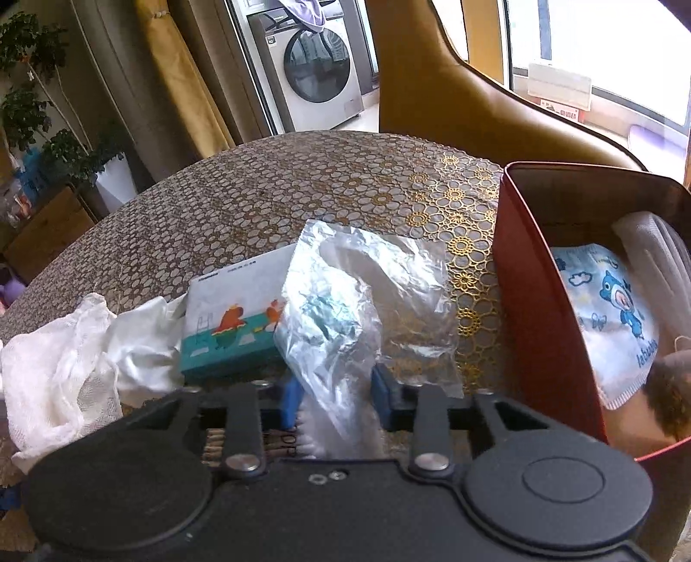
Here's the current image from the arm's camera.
Q: Length of the straight line joining the spot at pixel (297, 163) and the spot at pixel (204, 34) (cm)?
A: About 125.4 cm
Q: Tell me the distance from the viewpoint to the spot at pixel (507, 322). Answer in cm.
A: About 17.4 cm
Q: Guess how far the spot at pixel (202, 81) is from the lens. Answer in cm.
A: About 112.6 cm
Q: Quick check: how far is the spot at pixel (202, 81) from the spot at pixel (242, 253) (cm)?
A: About 138.2 cm
Q: Along the viewing direction, how far away is the spot at pixel (204, 34) (cm)?
A: About 95.5 cm
